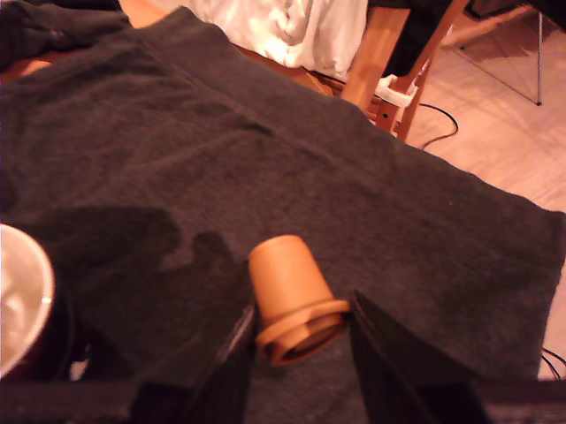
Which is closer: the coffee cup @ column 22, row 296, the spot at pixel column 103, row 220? The coffee cup @ column 22, row 296.
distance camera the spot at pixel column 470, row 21 73.1in or so.
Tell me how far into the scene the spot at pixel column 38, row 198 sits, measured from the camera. It's about 10.8in away.
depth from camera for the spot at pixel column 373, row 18 It's about 17.1in away.
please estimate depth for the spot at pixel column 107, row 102 13.0in from the camera.
